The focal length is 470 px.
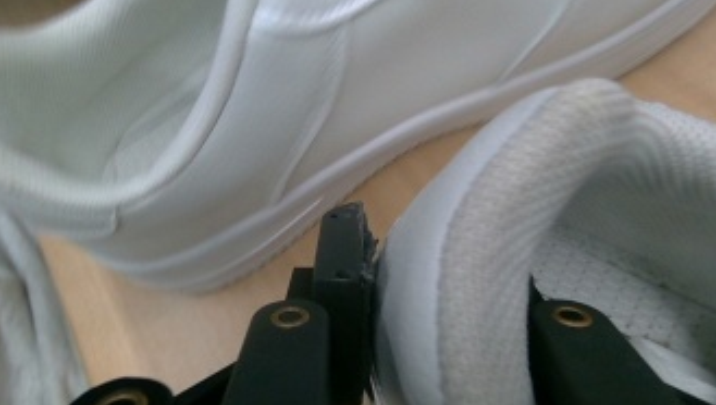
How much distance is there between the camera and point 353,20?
0.107 meters

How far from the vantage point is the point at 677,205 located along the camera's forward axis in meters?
0.090

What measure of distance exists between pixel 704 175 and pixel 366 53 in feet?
0.243

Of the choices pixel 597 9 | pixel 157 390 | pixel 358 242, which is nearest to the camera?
pixel 157 390

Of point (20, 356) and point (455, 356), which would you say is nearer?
point (455, 356)

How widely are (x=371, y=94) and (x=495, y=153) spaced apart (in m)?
0.060

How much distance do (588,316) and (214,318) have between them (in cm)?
14.6

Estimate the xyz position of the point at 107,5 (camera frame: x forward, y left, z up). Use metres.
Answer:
(0.145, 0.075, 0.059)

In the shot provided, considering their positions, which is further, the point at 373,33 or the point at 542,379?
the point at 373,33

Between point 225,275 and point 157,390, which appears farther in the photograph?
point 225,275

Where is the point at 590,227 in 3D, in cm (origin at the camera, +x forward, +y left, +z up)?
(12.0, -6.0, -0.6)

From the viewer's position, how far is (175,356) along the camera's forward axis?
0.601 feet

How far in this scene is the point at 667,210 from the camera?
0.301ft

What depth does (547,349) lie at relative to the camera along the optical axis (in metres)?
0.067

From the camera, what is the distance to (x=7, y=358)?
0.618ft

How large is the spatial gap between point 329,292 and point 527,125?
4.3cm

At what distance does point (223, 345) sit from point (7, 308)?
95mm

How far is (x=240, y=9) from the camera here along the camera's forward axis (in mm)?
99

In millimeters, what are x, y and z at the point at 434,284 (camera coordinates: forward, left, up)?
(70, -11, -12)

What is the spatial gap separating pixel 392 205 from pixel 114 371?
129 millimetres

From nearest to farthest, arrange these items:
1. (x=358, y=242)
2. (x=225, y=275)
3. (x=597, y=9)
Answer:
(x=358, y=242), (x=597, y=9), (x=225, y=275)

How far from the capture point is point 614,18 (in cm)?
14.5

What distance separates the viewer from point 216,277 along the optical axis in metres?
0.172
